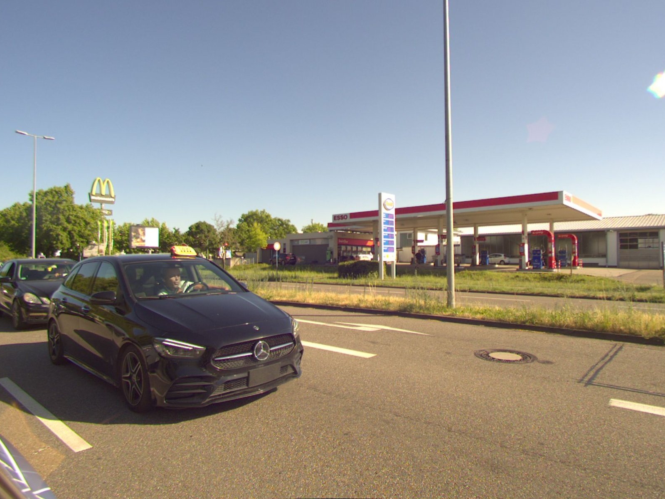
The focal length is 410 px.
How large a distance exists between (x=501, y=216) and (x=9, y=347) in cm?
3895

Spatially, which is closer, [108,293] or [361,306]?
[108,293]

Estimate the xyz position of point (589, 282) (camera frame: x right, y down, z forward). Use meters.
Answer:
(16.25, 1.99, 25.99)

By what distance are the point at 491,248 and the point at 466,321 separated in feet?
171

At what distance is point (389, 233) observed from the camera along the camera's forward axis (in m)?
31.7

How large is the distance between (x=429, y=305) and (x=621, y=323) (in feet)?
12.7

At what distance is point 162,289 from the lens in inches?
237

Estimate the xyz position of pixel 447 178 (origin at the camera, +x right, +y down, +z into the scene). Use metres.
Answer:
(2.73, -1.64, 9.79)

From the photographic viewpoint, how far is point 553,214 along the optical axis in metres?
38.3

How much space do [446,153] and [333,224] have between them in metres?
36.1

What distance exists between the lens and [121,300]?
444 cm

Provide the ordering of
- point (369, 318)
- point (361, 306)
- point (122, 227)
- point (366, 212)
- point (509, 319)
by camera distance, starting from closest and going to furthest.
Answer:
point (509, 319)
point (369, 318)
point (361, 306)
point (366, 212)
point (122, 227)

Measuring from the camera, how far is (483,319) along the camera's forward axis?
28.3ft

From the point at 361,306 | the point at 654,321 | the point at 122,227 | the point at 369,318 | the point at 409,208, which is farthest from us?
the point at 122,227

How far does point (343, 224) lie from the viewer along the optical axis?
4671cm

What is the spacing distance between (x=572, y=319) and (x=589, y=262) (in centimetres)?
4928

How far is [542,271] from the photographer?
34.1 m

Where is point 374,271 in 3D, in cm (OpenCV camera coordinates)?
(332, 165, 3237)

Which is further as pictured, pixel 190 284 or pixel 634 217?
pixel 634 217

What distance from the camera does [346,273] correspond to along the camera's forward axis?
33344 millimetres

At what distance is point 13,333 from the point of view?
858 centimetres

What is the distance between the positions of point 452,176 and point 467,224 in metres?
40.0

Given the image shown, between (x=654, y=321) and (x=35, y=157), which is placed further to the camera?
(x=35, y=157)
